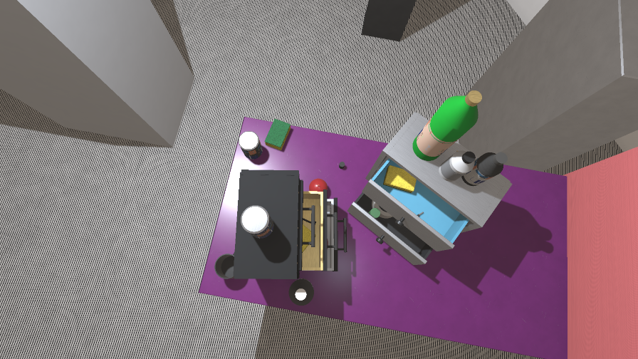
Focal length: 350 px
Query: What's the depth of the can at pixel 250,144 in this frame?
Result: 1.261m
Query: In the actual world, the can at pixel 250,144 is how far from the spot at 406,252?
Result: 0.653m
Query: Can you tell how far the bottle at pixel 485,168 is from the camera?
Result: 0.916m
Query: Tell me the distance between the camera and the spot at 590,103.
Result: 1.210m
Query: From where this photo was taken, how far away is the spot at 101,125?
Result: 2.041m
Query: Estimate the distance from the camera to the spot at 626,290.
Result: 1.041m
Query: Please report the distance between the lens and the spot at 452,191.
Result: 1.025m
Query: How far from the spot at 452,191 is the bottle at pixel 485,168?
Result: 0.133m
